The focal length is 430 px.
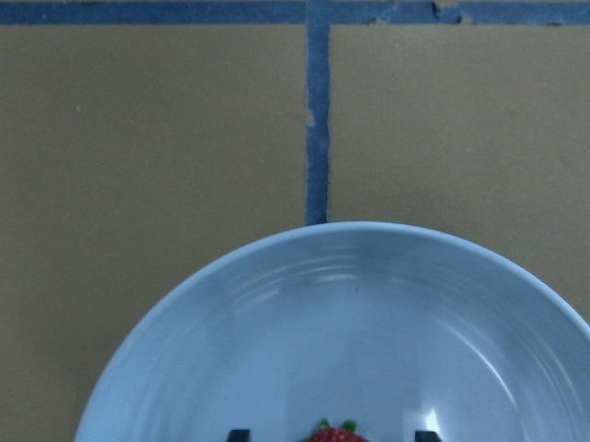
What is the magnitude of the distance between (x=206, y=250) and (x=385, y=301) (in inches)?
2.91

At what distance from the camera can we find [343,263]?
0.521 ft

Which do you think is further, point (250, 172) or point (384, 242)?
point (250, 172)

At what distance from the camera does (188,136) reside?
0.173 meters

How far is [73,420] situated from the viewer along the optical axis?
168 millimetres

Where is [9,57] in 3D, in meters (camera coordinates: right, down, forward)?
(-0.119, -0.067, 0.176)

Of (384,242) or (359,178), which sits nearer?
(384,242)

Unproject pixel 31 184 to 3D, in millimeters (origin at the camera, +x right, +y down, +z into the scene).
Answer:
(-108, -14, 173)

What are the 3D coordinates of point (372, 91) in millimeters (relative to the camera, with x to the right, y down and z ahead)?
(31, -52, 173)

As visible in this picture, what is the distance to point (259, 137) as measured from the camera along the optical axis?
0.173m

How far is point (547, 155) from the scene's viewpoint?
0.172 metres

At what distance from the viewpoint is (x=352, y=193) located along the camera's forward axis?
17.1 cm

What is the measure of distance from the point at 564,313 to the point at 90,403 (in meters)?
0.162

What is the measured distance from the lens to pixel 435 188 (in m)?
0.171

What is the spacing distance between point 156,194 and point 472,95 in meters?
0.134

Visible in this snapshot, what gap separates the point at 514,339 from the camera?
0.159m

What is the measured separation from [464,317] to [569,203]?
63 mm

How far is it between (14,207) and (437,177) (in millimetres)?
172

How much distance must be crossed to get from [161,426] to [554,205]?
174 millimetres

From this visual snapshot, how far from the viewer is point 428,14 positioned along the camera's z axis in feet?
0.573
